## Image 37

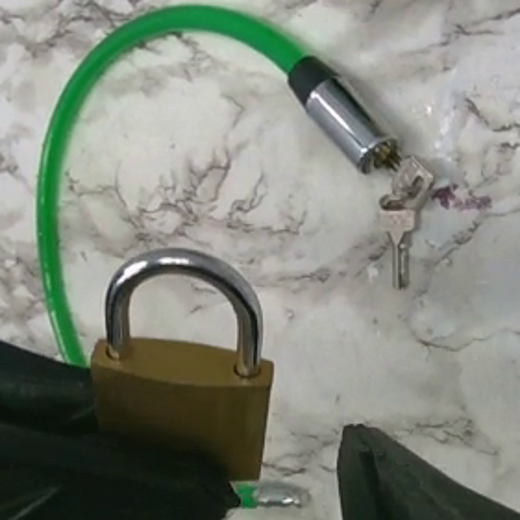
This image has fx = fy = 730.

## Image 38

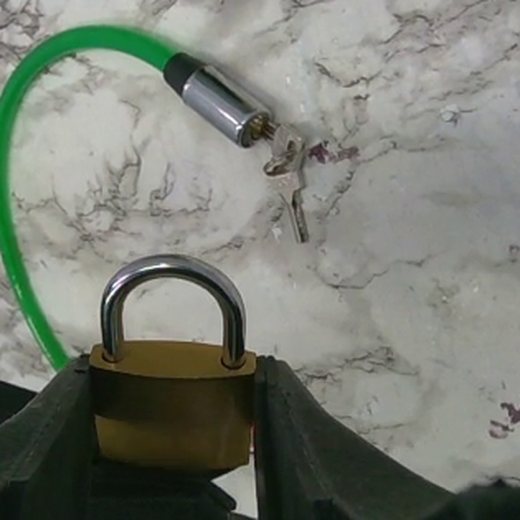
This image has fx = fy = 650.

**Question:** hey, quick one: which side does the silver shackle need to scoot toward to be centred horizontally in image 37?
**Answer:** right

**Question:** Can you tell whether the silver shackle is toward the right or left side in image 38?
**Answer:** left

